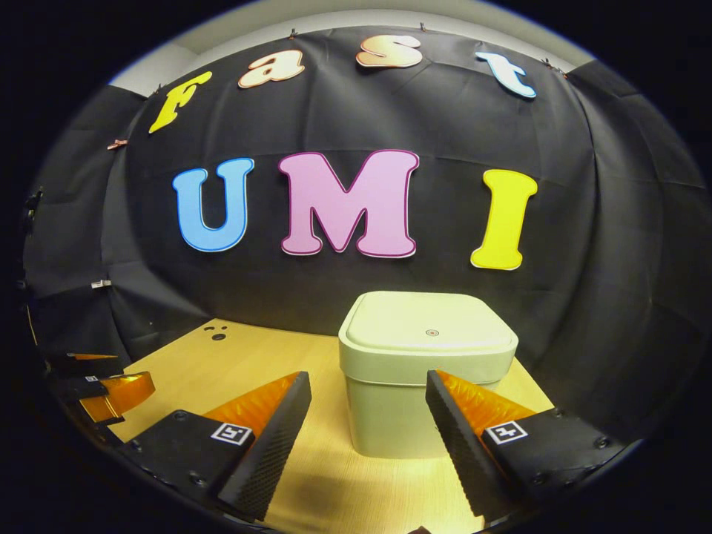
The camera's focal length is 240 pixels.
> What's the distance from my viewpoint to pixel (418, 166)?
0.505 m
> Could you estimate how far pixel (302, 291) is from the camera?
0.689 m
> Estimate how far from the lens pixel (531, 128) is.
0.404 m
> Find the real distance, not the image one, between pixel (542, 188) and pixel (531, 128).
0.202 m
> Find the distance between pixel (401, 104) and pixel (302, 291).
0.655 m
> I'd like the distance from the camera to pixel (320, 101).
0.481 m
